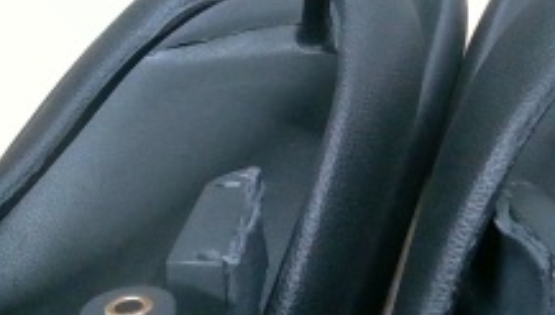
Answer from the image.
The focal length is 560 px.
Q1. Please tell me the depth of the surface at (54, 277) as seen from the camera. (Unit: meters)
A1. Approximately 0.139 m.

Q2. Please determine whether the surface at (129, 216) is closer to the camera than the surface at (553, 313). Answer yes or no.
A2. No.

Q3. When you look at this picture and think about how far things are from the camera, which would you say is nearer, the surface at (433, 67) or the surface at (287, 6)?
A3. The surface at (433, 67).

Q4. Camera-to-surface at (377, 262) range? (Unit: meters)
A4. Approximately 0.088 m.

